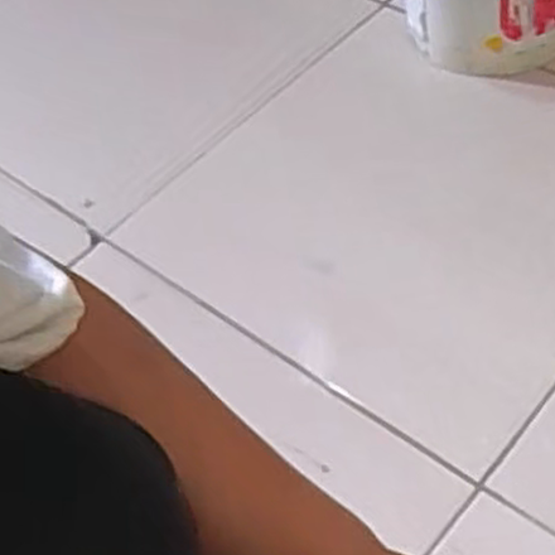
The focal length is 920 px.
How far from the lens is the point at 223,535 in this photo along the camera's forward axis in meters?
0.41

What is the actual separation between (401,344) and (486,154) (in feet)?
0.74

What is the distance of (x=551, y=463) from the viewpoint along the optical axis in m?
0.63

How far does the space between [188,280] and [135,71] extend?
0.57m

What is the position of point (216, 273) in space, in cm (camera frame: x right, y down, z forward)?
(-5.3, -0.4, 83.0)

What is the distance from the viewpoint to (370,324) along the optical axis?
30.41 inches

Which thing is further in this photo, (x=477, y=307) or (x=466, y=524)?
(x=477, y=307)

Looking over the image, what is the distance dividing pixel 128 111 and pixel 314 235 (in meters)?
0.53

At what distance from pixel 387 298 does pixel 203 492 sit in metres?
0.40

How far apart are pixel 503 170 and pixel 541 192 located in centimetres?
5.4

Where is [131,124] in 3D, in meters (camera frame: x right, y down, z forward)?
(-0.189, -0.202, 1.247)

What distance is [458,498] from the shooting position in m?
0.63

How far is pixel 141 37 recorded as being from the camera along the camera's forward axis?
4.494ft

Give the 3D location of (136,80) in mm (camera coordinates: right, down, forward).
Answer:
(-190, -271, 1299)

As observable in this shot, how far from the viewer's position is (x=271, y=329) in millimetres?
795

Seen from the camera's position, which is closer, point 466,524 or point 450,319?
point 466,524

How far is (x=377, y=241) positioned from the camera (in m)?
0.81

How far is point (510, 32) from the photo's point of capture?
880 millimetres

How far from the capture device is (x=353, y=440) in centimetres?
67.4

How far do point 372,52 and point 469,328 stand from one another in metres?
0.38
